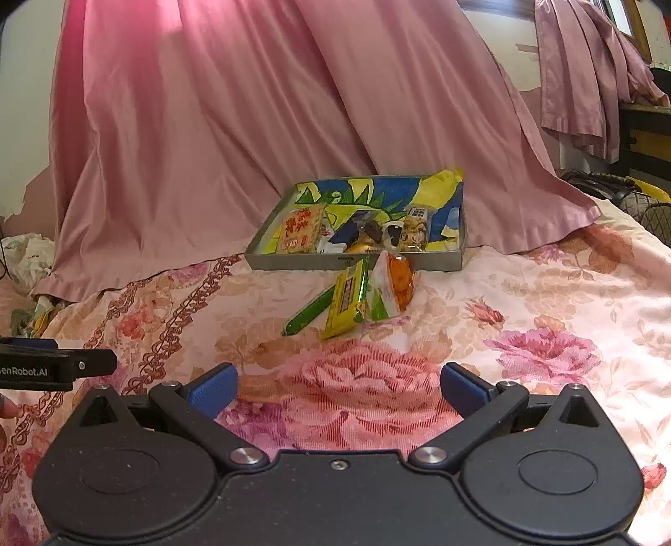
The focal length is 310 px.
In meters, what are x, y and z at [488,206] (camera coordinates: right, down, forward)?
(0.273, -0.149, 0.511)

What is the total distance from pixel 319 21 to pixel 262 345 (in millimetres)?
594

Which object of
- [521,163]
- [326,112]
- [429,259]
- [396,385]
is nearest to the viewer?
[396,385]

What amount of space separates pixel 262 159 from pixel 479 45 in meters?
0.504

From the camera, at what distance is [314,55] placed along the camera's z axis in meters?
0.530

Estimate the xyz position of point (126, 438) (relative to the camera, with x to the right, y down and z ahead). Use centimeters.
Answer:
(-4.8, 3.4, 5.3)

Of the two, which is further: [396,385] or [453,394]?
[396,385]

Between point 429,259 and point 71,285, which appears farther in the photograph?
point 71,285

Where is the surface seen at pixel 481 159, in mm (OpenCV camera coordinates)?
(268, -242, 511)

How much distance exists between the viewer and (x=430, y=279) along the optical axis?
0.394m

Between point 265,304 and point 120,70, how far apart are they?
0.653m

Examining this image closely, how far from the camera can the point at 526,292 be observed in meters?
0.328

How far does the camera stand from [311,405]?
25.2 centimetres

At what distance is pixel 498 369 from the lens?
240mm

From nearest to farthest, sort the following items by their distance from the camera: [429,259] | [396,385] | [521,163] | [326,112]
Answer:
[396,385]
[429,259]
[521,163]
[326,112]

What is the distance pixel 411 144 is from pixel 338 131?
159mm

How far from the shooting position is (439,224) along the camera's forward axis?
49.1 centimetres

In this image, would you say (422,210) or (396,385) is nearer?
(396,385)

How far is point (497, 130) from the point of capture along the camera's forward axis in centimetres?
48.7

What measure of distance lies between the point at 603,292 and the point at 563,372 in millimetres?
147

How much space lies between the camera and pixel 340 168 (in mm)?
639

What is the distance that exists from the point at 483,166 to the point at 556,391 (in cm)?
45.1

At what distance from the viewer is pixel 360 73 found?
1.630ft
